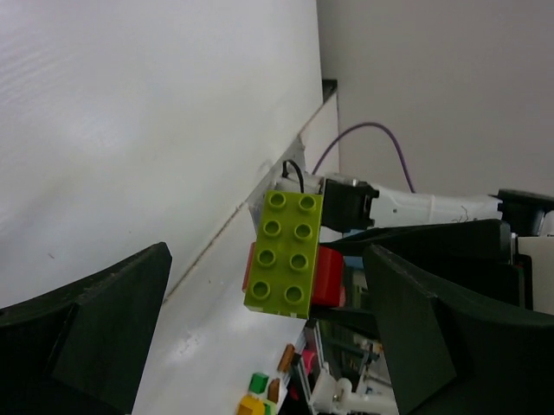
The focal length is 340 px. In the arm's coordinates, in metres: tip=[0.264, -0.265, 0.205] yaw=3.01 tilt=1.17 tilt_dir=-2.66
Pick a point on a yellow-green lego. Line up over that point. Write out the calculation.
Yellow-green lego: at (280, 285)
Where the gripper would land: (18, 195)
Gap right in the picture ≈ 0.017 m
Gap up in the picture ≈ -0.027 m
Picture right, in the arm's axes = (cos(yaw), sin(yaw)) = (cos(3.01), sin(3.01)) = (-0.991, 0.131)
Picture up, in the arm's axes = (-sin(yaw), cos(yaw)) = (-0.131, -0.991)
Move = gap right × picture right + gap up × picture up = 0.017 × (-0.991, 0.131) + (-0.027) × (-0.131, -0.991) = (-0.013, 0.029) m
Target = tip + move = (0.264, -0.265) + (-0.013, 0.029) = (0.251, -0.236) m
Length of the move = √((-0.013)² + 0.029²) = 0.032 m
Lined up to begin with (within 0.02 m)? 0.032 ≥ 0.02, so no
